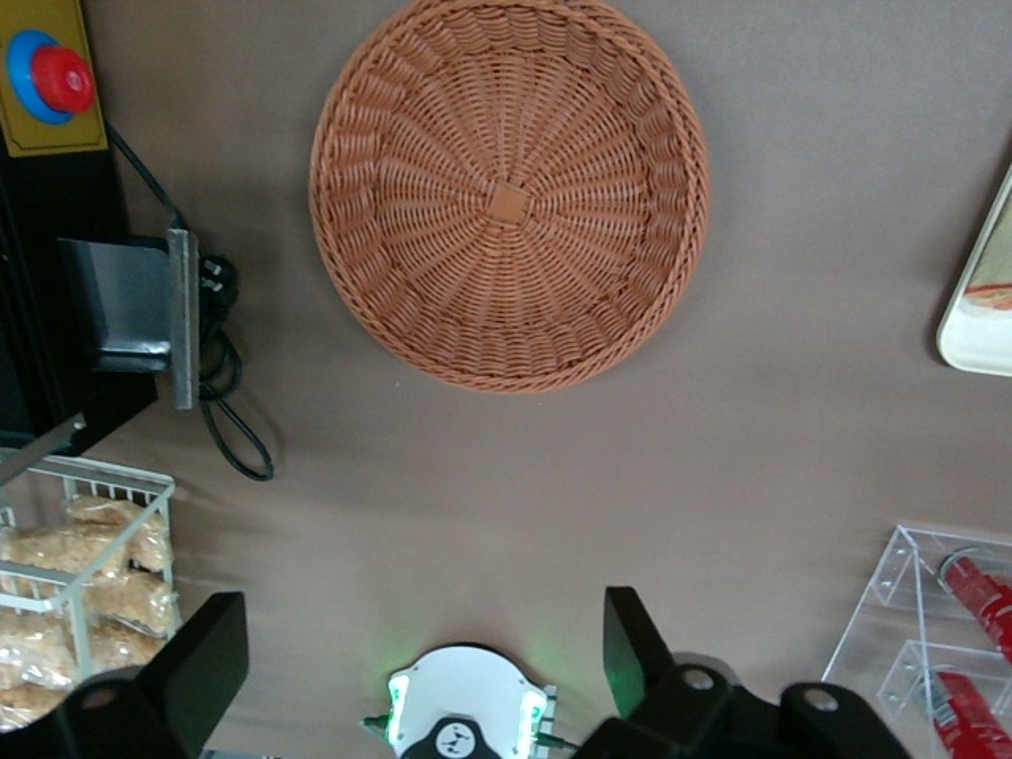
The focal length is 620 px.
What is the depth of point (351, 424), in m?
0.605
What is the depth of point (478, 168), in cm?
48.4
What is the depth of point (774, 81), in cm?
44.6
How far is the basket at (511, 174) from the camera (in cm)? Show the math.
Actual size ≈ 29.0 cm
Edges: (312, 196), (707, 196)
Size in the image = 707 − 312 = 395 px
Distance from the camera = focal length × actual size ÷ size in the image = 620 × 29.0 ÷ 395 = 45.5 cm
